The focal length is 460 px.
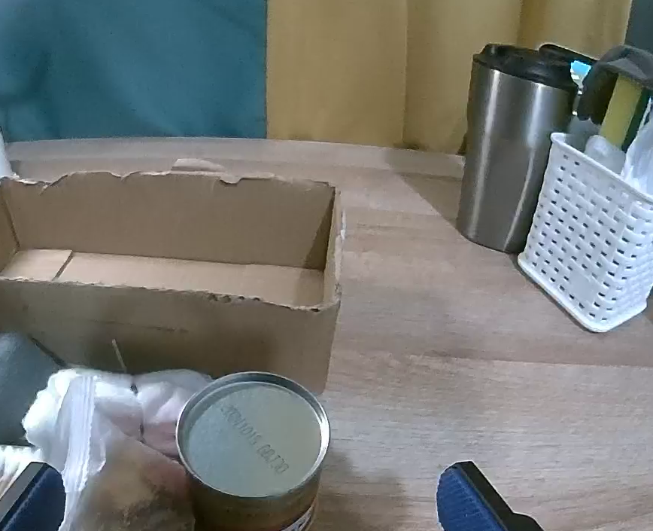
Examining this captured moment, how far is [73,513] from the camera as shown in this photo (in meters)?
0.111

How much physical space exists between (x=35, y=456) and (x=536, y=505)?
240 mm

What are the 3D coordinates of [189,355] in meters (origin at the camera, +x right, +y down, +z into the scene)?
(-0.067, 0.044, 0.219)

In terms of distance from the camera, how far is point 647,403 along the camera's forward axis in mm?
254

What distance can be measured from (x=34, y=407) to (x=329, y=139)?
464mm

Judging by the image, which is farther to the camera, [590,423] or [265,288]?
[265,288]

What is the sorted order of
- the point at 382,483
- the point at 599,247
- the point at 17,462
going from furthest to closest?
1. the point at 599,247
2. the point at 382,483
3. the point at 17,462

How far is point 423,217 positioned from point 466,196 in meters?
0.048

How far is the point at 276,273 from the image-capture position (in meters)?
0.318

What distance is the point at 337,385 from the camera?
9.82 inches

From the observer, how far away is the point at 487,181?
0.356 m

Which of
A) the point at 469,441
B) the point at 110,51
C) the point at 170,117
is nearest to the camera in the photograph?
the point at 469,441

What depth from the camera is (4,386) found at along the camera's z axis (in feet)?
0.579

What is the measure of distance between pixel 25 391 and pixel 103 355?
4.9 cm

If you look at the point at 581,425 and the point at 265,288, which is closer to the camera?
the point at 581,425

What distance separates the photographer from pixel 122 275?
0.304 meters

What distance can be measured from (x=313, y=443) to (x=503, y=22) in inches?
21.42

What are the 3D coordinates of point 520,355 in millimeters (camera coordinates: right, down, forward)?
(129, 54, 281)

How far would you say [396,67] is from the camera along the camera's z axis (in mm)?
484

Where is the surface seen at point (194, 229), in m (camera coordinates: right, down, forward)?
(-0.090, -0.026, 0.311)

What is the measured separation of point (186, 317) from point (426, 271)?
0.202 meters

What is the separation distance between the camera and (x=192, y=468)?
0.141 metres

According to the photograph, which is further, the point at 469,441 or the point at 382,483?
the point at 469,441
